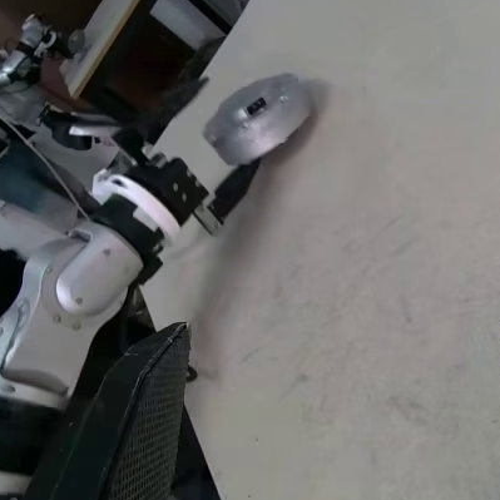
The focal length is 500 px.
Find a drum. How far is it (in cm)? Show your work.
Location: (258, 115)
Edge pixels: (213, 147), (306, 86)
Size in pixels = √((306 − 213)² + (147 − 86)²) = 111 px
Physical size ≈ 9.1 cm
Distance from the camera = focal length × physical size / size in pixels = 500 × 9.1 / 111 = 41.0 cm
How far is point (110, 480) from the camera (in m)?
0.063
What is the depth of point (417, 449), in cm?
21.3
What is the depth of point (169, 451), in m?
0.086
